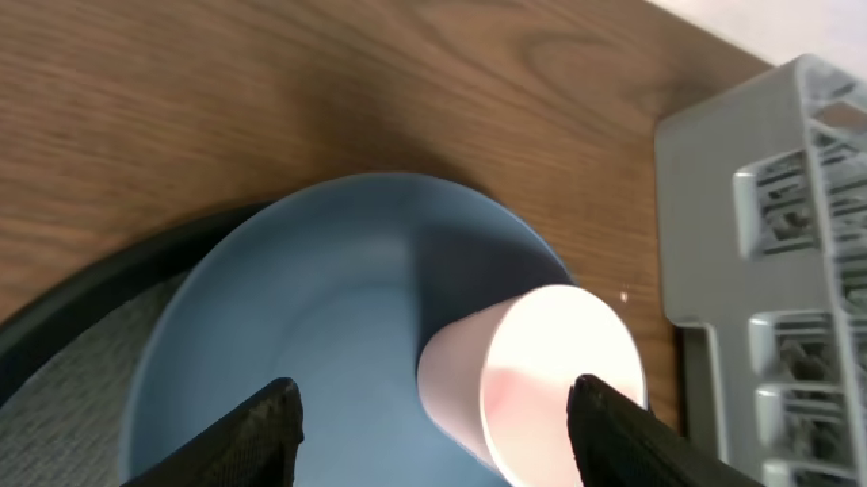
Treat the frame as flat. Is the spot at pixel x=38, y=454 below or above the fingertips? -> Below.
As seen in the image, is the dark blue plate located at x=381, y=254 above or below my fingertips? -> Above.
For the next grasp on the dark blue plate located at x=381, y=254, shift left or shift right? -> Left.
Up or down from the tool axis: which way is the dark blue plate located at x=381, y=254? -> Down.
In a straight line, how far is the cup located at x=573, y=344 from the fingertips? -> Roughly 4.1 in.
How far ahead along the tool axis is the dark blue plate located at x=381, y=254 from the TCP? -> Roughly 5.1 in.
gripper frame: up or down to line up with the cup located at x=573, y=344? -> Down.
